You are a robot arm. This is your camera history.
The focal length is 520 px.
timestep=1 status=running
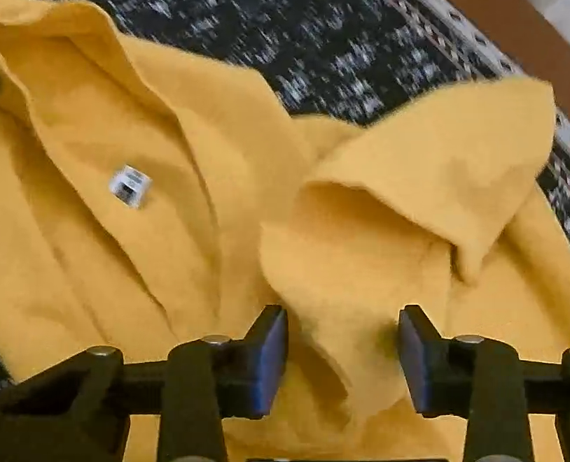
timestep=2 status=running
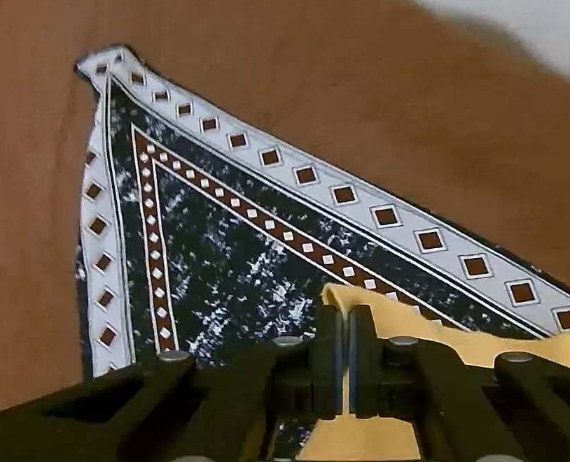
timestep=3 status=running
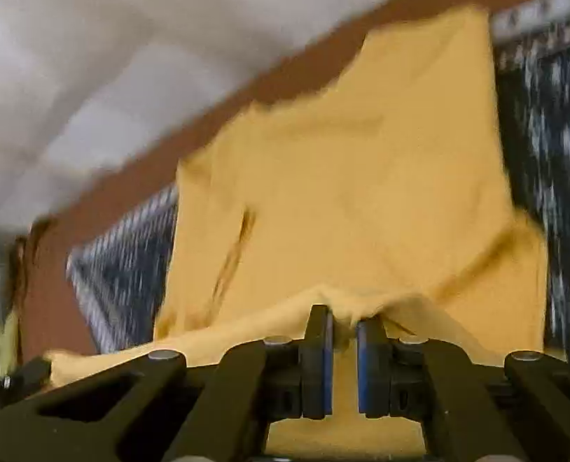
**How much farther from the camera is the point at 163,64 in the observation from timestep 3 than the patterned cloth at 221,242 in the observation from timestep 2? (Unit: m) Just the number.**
0.29

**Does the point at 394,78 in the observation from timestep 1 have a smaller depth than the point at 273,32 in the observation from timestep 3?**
Yes

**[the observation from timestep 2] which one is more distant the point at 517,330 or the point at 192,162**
point at 192,162

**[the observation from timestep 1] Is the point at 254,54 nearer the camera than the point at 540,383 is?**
No

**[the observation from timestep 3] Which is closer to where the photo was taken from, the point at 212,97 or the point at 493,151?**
point at 493,151

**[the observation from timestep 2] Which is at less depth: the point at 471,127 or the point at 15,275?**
point at 471,127

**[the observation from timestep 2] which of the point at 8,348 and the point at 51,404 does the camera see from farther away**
point at 8,348

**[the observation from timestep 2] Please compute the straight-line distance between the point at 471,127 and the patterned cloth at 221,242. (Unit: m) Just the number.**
0.13

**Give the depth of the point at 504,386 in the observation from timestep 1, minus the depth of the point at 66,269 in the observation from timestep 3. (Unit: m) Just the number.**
-0.69

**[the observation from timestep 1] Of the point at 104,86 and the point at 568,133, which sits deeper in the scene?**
point at 568,133

